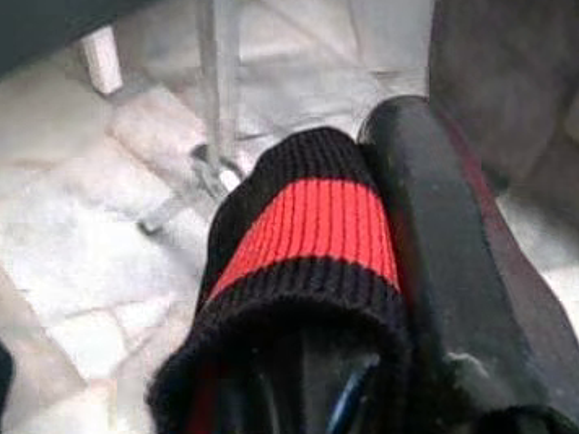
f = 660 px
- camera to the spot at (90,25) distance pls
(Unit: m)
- Along the camera's viewing axis, the spot at (90,25) is 0.817 meters out.
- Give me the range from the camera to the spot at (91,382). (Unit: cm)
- The range from the camera to the spot at (91,382) is 80.1 centimeters.
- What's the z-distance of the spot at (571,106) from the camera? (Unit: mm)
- The spot at (571,106) is at a depth of 735 millimeters.
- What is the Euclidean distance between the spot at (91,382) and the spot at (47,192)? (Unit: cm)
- From the spot at (91,382) to the spot at (47,192) it is 30.1 centimeters.
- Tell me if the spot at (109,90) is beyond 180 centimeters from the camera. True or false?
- False.
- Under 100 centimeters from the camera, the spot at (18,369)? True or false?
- True.
